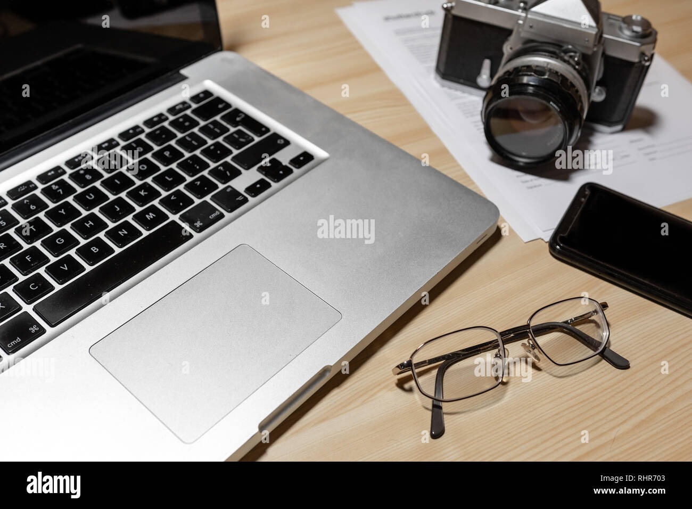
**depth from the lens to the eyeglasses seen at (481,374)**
The camera is 39.6cm from the eyeglasses seen at (481,374).

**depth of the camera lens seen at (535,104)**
The camera is 46.3cm from the camera lens seen at (535,104).

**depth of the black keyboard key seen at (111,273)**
The camera is 39.0cm from the black keyboard key seen at (111,273).

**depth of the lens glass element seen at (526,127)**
The camera is 47.6cm from the lens glass element seen at (526,127).

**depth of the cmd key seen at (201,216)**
The camera is 41.5cm from the cmd key seen at (201,216).

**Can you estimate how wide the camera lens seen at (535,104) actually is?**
Approximately 5.8cm.

